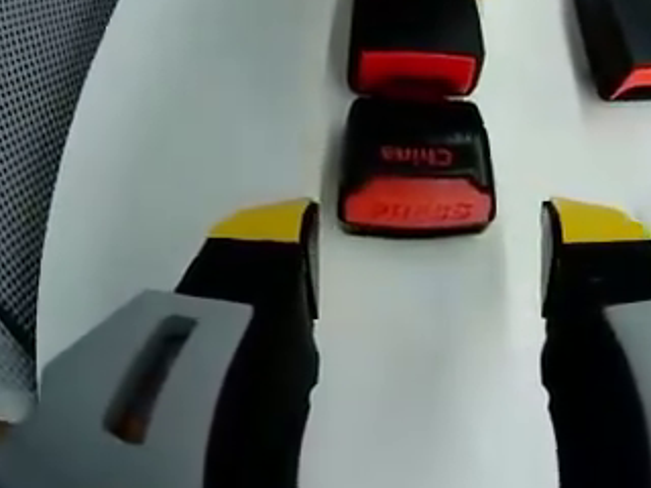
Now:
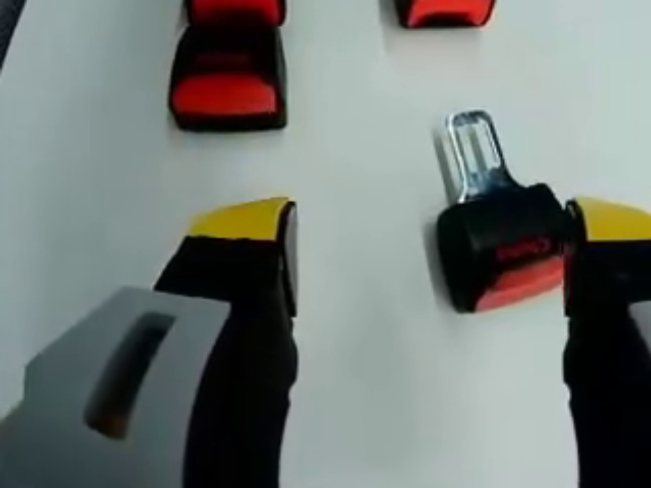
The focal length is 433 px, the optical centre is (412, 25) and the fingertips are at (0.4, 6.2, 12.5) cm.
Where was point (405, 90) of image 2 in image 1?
[602, 173]
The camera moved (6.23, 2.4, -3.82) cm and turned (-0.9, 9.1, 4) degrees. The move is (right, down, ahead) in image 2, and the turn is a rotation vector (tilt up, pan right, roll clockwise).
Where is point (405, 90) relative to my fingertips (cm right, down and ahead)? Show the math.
Same point in image 1: (602, 173)
Lens distortion: too large to triangulate
Depth ≈ 20.7 cm
Right of the camera = (x − centre x) × depth ÷ focal length = (405 − 412) × 20.7 ÷ 433 = -0.3 cm
Down from the camera = (y − centre y) × depth ÷ focal length = (90 − 25) × 20.7 ÷ 433 = 3.1 cm
Offset = (right, down, depth) − fingertips = (-0.3, 3.1, 20.7) − (0.4, 6.2, 12.5) = (-0.7, -3.1, 8.2) cm
Would closing now pinch that exact spot? no
